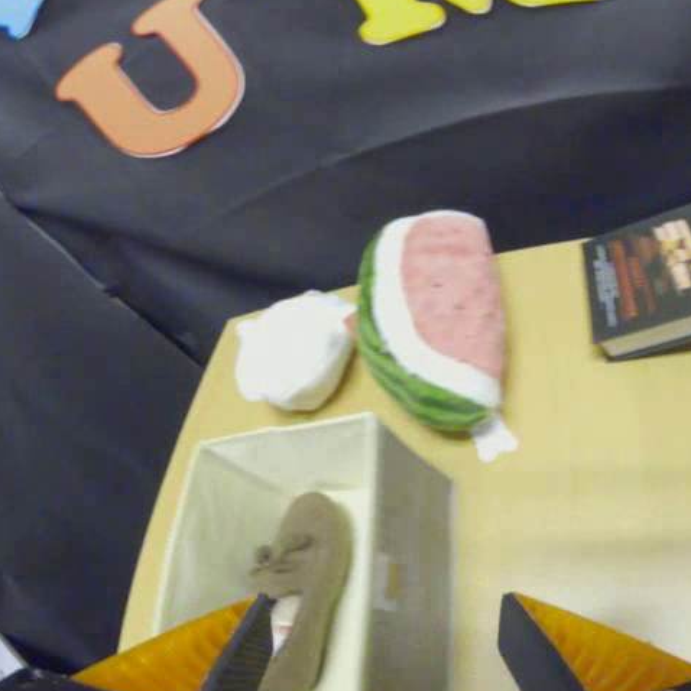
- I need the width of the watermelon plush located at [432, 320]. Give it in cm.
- 14.2 centimetres
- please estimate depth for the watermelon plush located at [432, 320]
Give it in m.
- 0.420 metres
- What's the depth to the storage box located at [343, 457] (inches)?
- 15.7 inches
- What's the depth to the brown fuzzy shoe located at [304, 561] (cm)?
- 39.3 centimetres
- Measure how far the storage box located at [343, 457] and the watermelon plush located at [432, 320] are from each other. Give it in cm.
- 16.2 centimetres
